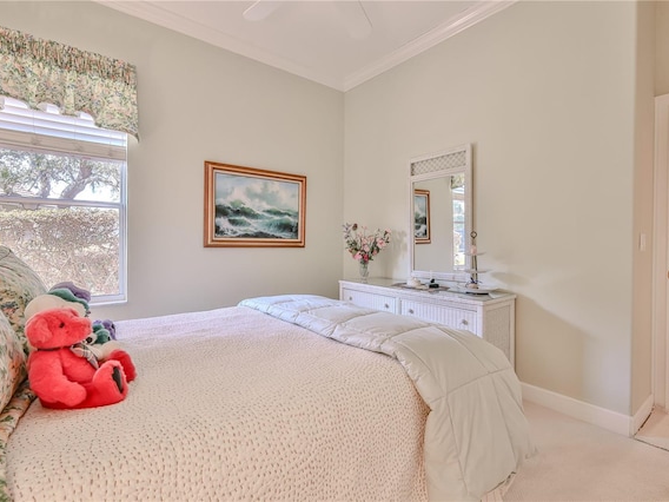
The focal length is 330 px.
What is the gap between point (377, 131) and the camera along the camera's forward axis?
12.1 ft

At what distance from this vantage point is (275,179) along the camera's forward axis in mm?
3473

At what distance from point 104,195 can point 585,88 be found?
3.57 metres

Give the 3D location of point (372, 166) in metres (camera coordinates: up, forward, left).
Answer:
(0.95, 3.76, -0.43)

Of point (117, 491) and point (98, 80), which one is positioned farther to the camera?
point (98, 80)

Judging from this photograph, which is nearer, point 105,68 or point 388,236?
point 105,68

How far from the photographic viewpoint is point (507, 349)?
253 centimetres

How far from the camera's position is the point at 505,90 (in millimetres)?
2624

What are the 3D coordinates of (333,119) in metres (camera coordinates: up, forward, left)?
(1.58, 4.00, 0.01)

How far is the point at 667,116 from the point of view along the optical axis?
231cm

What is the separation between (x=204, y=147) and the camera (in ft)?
9.96

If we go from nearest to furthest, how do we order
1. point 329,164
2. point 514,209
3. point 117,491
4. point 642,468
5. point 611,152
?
point 117,491, point 642,468, point 611,152, point 514,209, point 329,164

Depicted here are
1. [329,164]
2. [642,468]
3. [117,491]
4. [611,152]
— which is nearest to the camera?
[117,491]

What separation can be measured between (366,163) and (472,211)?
1.46 m

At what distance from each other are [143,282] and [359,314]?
6.51 feet

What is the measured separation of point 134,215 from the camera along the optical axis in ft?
8.82

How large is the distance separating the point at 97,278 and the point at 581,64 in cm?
382

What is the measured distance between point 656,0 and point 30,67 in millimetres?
4287

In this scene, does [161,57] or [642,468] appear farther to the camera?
[161,57]

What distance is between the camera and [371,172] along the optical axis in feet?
12.4

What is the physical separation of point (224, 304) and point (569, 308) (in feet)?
9.23

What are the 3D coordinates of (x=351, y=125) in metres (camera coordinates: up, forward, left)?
(1.51, 4.01, -0.21)

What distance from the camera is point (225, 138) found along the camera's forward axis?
10.4 feet
